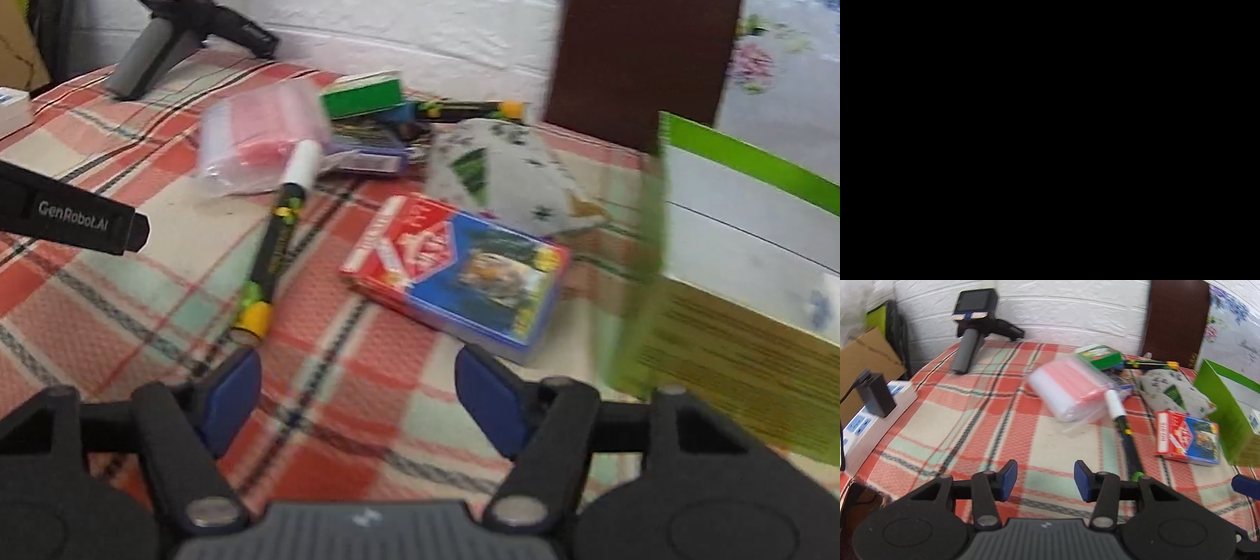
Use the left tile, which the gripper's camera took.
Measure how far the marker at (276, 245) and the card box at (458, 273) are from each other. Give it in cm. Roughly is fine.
That's roughly 9 cm.
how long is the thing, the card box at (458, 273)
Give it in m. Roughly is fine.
close to 0.10 m
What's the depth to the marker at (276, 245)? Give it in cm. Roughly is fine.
25 cm from the camera.
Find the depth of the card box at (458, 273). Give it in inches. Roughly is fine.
It's about 9 in away.
